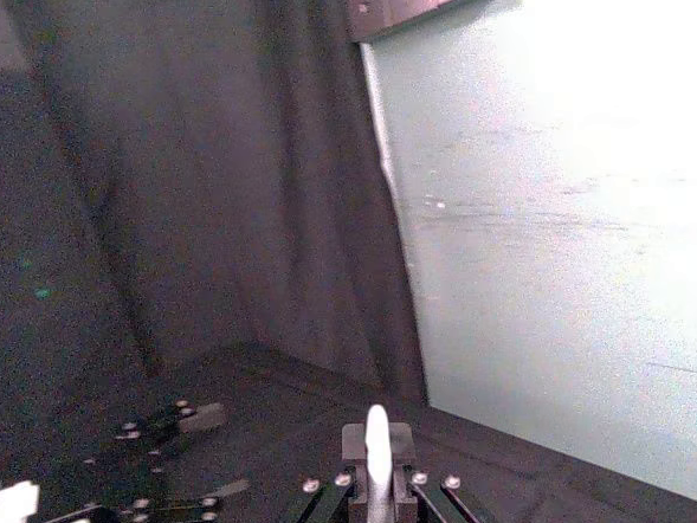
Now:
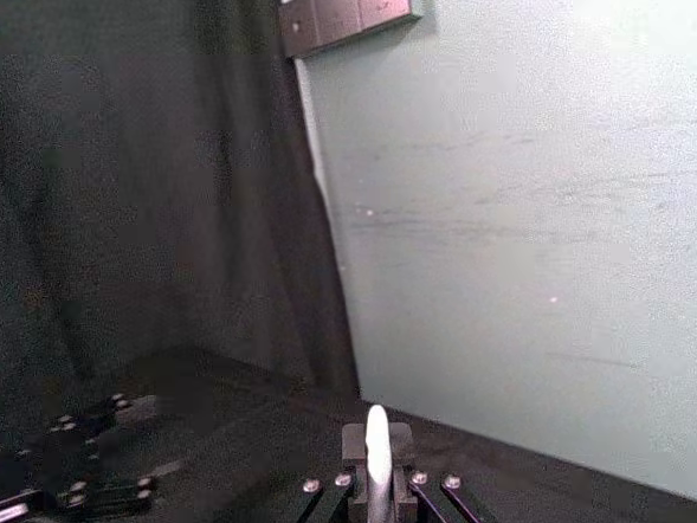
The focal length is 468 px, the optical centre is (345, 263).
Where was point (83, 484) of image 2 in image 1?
[146, 502]
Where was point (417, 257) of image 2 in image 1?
[493, 253]
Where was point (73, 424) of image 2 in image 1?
[138, 432]
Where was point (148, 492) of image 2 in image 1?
[213, 515]
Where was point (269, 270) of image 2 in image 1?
[333, 266]
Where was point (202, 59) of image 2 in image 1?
[266, 48]
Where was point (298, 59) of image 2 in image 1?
[365, 43]
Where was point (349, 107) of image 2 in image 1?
[420, 92]
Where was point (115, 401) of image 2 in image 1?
[179, 408]
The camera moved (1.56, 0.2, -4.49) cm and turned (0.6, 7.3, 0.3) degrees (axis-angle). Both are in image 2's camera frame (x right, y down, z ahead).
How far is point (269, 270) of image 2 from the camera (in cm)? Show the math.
Match in image 1: (333, 266)
Lens distortion: small
Without the rotation = (333, 266) rotated by (-0.6, -7.3, -0.3) degrees = (273, 271)
Disparity in x = 273 - 269 = 4 px, too small to triangulate
Depth by eye ≈ 91.9 cm
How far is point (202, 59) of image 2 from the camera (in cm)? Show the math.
Match in image 1: (266, 48)
Lens distortion: small
Without the rotation = (266, 48) rotated by (-0.6, -7.3, -0.3) degrees = (202, 48)
Disparity in y = 48 - 59 = -11 px
Pixels from centre = 48 - 263 = -215 px
Depth = (focal length * move down - pixels from centre * move ahead) / disparity = (468 * 0.2 - (-215) * (-4.49)) / (-11) = (93.6 - 965.35) / (-11) = -871.75 / (-11) = 79.2 cm
